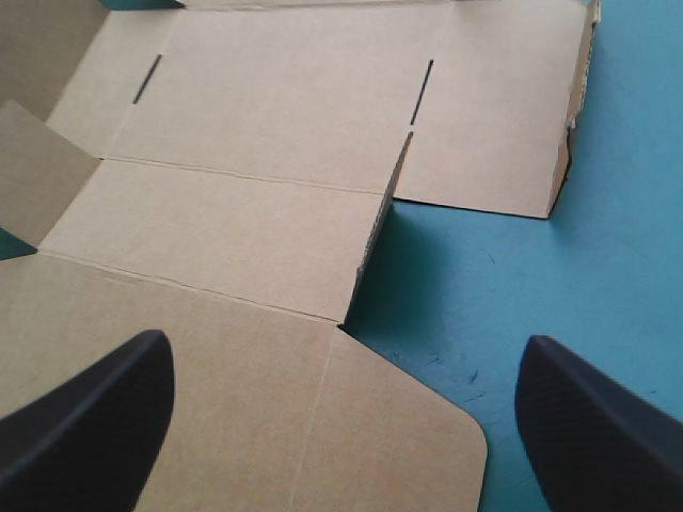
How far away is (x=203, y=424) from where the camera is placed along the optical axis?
1.108 ft

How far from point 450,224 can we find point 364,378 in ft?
0.370

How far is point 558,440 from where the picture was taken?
4.02 inches

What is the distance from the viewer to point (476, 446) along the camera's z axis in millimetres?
284

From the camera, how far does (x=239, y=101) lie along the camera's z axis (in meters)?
0.457

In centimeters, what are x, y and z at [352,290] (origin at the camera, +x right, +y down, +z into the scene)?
(0.8, 3.9, 34.3)

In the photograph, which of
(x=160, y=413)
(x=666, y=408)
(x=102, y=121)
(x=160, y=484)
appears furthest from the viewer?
(x=102, y=121)

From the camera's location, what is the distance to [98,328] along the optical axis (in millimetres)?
396

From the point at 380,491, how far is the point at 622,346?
152mm

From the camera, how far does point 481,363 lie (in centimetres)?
30.2

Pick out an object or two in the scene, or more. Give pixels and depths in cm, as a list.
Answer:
- brown box (267, 213): 39.5 cm

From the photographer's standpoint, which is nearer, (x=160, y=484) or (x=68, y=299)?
(x=160, y=484)

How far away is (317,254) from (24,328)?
247 mm

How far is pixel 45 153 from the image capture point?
1.438 feet

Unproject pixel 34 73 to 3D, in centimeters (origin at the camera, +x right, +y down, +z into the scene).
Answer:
(-28.8, -14.9, 50.3)

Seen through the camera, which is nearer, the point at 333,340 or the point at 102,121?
the point at 333,340

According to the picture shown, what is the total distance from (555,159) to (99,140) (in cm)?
39.2

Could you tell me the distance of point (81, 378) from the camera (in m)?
0.095
